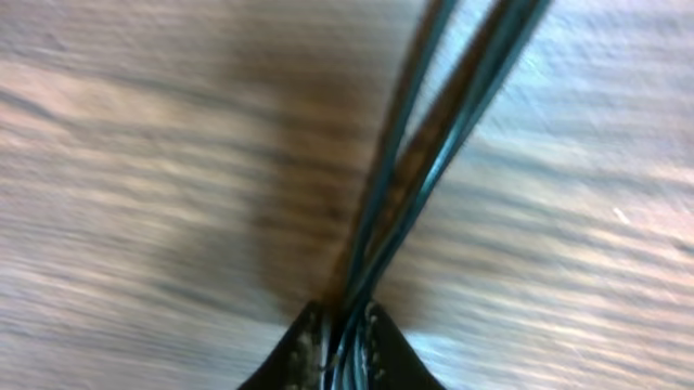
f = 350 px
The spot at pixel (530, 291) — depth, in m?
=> 0.091
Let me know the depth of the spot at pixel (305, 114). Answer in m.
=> 0.084
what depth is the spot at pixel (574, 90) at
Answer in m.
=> 0.080
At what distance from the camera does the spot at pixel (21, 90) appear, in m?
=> 0.086
